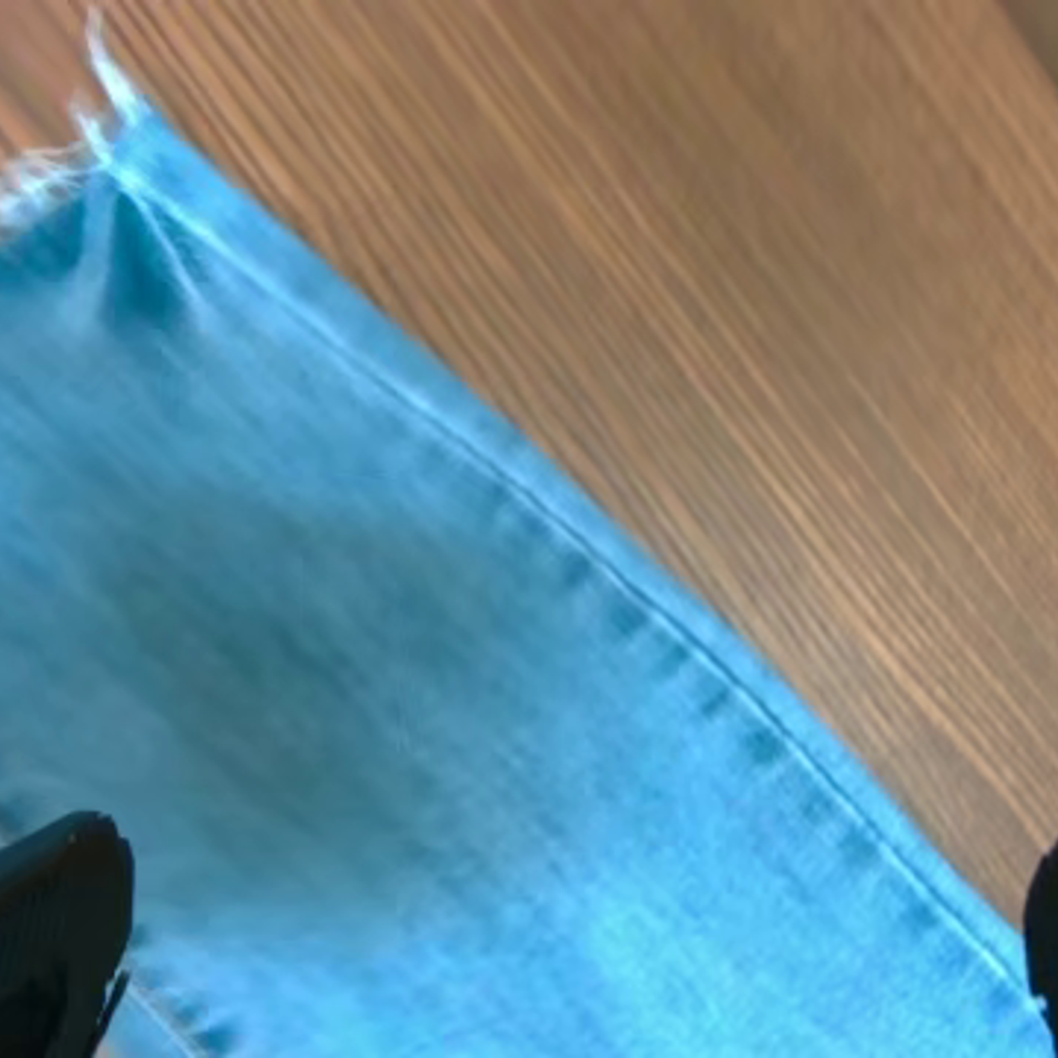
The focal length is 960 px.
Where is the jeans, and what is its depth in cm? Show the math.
Position in the image: (124, 542)
Edges: (133, 966), (603, 518)
Span in pixels = √((603 − 133)² + (966 − 518)²) = 649 px
Real span ≈ 14.3 cm
Distance from the camera = focal length × real span / span in pixels = 960 × 14.3 / 649 = 21.2 cm
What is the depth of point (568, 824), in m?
0.23
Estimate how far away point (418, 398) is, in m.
0.23
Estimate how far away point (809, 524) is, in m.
0.26
